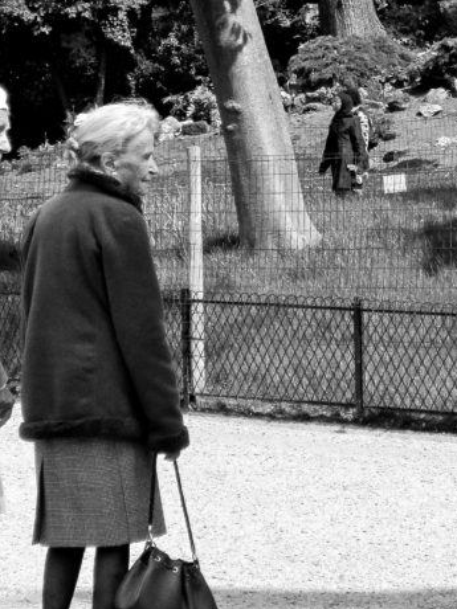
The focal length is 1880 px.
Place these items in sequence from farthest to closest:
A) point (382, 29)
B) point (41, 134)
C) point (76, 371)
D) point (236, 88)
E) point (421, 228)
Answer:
point (41, 134) > point (382, 29) > point (236, 88) > point (421, 228) > point (76, 371)

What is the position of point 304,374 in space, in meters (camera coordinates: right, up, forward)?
(0.49, -0.45, 12.22)

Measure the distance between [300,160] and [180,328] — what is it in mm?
1591

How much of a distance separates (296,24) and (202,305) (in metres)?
27.0

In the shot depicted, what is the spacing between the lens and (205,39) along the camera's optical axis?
55.8ft

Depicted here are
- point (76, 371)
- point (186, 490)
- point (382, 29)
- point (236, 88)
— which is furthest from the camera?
point (382, 29)

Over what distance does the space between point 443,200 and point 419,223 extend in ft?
1.03

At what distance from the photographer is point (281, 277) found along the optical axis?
12503 mm

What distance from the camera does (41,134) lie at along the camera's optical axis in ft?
134

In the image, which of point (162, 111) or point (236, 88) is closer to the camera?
point (236, 88)

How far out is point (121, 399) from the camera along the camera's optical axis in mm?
5548

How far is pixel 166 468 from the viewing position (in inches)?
396

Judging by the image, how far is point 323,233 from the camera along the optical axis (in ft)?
40.5

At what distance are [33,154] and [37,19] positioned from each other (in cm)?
352

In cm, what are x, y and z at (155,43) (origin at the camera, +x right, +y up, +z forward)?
(-149, 536, 3839)

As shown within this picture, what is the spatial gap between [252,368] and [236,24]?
5.25 meters

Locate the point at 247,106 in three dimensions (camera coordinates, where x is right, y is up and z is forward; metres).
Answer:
(0.17, 1.78, 16.85)

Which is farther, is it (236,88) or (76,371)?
(236,88)

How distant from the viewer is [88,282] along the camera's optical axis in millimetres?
5526

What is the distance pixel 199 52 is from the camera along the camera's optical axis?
3837 cm

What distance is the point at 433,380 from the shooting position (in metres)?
11.6

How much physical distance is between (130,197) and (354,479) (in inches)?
170

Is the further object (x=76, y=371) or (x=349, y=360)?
(x=349, y=360)
